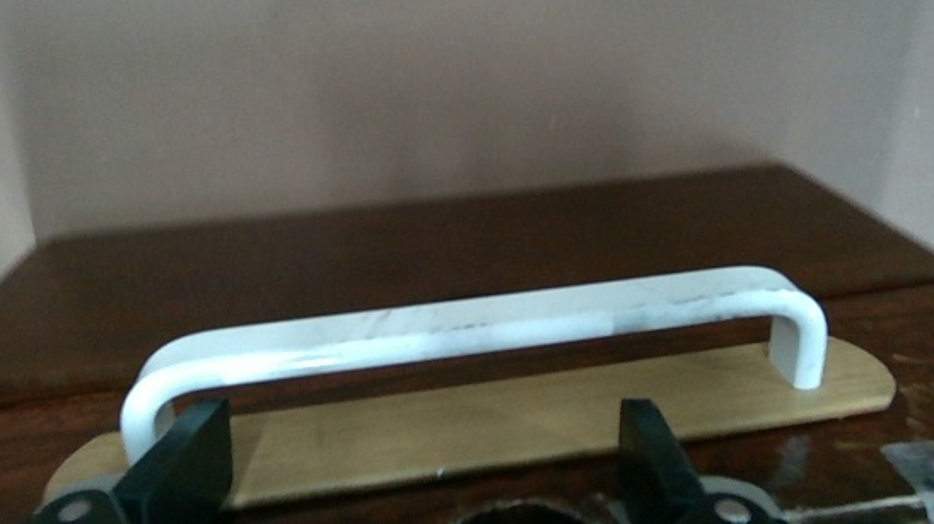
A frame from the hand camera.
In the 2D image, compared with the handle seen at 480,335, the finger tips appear lower.
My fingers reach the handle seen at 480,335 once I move 1.4 centimeters to the right, 2.8 centimeters up and 0.7 centimeters back.
